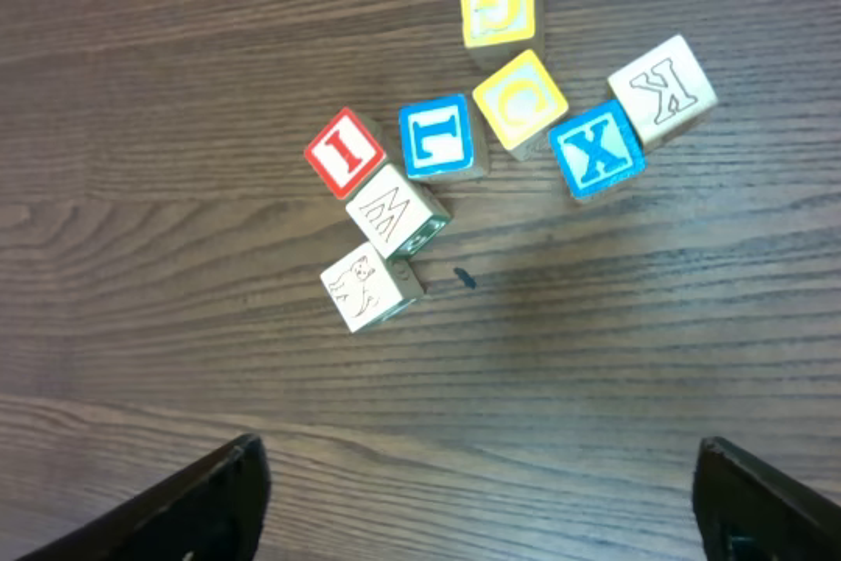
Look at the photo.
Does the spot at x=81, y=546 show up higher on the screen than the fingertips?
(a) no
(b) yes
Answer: a
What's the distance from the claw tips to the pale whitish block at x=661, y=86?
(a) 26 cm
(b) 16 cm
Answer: b
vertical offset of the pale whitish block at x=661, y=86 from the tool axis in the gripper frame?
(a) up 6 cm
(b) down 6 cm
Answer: a
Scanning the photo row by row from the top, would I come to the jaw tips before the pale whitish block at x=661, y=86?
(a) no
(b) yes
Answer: a
